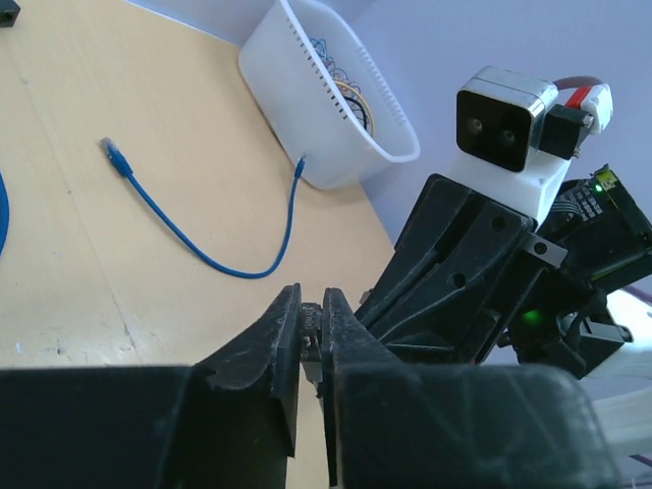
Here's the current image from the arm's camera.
A string stretched from the spot at pixel (72, 374) to the spot at pixel (76, 54) would measure 53.4 centimetres.
Depth comparison of the spot at pixel (398, 18) and the spot at pixel (319, 73): the farther is the spot at pixel (398, 18).
Straight-line distance, the spot at pixel (319, 73) to the spot at pixel (567, 360): 48.8 centimetres.
Going straight from the spot at pixel (260, 227) to the spot at pixel (462, 358) covers 37.9 centimetres.
Depth comparison of the spot at pixel (76, 54) and the spot at pixel (462, 358): the farther is the spot at pixel (76, 54).
Looking at the spot at pixel (567, 360) and the spot at pixel (260, 227), what sits nearer the lens is the spot at pixel (567, 360).
The spot at pixel (72, 374) appears at a camera distance of 3.3 centimetres.
